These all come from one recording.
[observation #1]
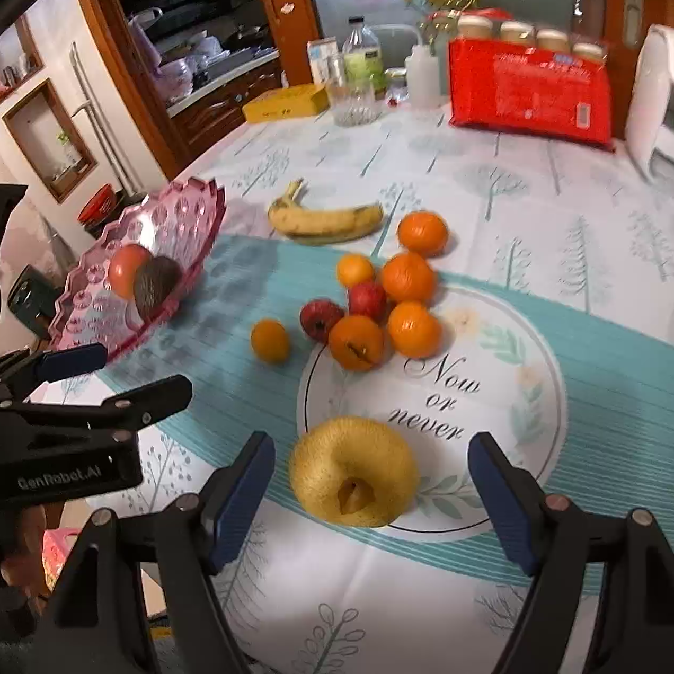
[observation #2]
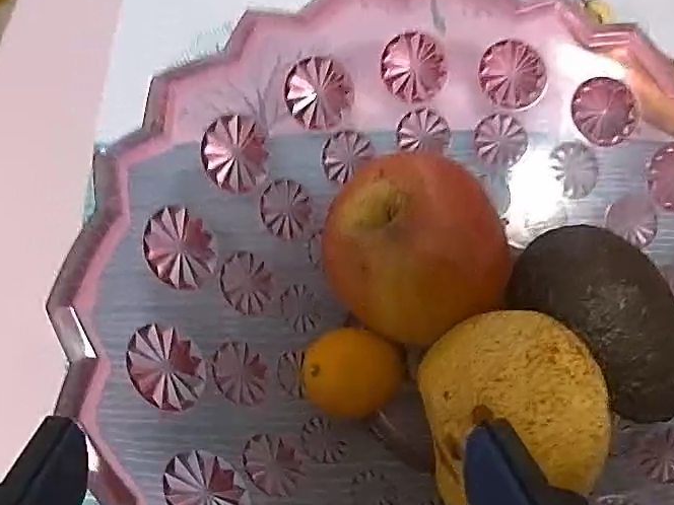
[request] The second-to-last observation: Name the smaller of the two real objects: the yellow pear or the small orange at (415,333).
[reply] small orange
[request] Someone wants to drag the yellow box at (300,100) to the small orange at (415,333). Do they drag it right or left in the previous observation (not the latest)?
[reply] right
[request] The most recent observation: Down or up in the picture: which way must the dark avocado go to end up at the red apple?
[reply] up
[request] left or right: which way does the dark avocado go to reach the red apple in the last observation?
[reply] left
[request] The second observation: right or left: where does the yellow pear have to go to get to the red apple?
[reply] left
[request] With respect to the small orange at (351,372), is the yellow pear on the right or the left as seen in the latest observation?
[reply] right
